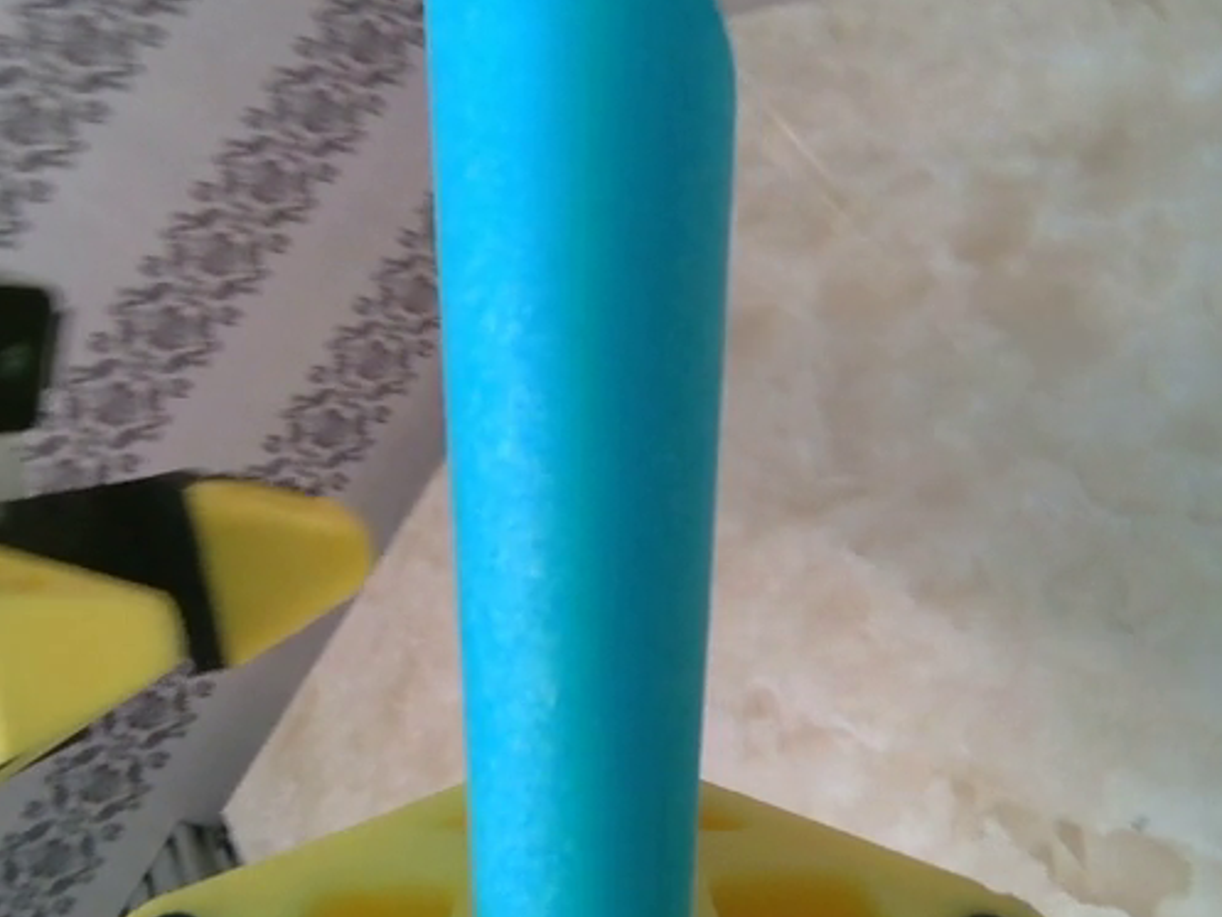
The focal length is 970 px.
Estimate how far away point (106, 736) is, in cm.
63.7
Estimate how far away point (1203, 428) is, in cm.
33.7
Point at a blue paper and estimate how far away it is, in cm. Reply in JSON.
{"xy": [576, 43], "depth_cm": 4.7}
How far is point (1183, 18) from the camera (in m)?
0.439
